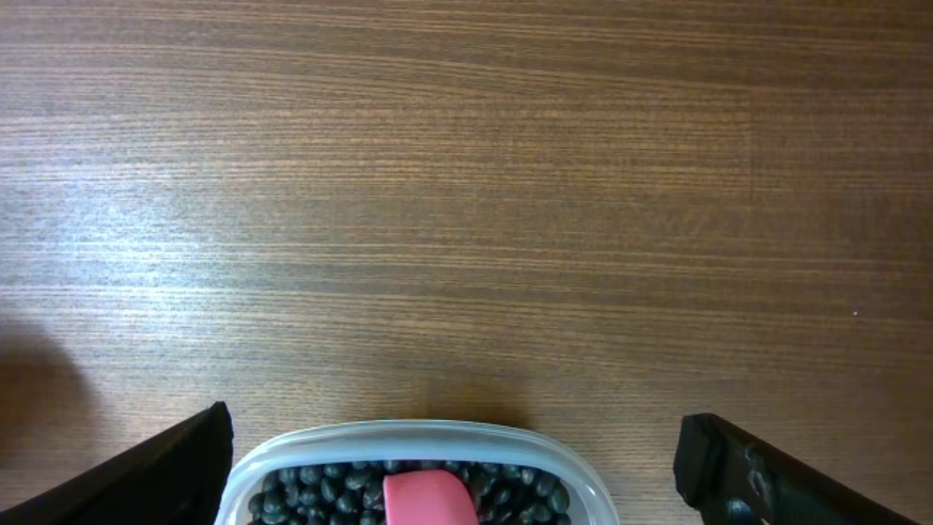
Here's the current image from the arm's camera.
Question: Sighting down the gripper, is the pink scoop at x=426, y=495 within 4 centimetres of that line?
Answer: no

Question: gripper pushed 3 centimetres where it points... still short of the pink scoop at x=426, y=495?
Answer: yes

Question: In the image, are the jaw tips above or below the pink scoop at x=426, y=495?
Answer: above

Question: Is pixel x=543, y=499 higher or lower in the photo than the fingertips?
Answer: lower

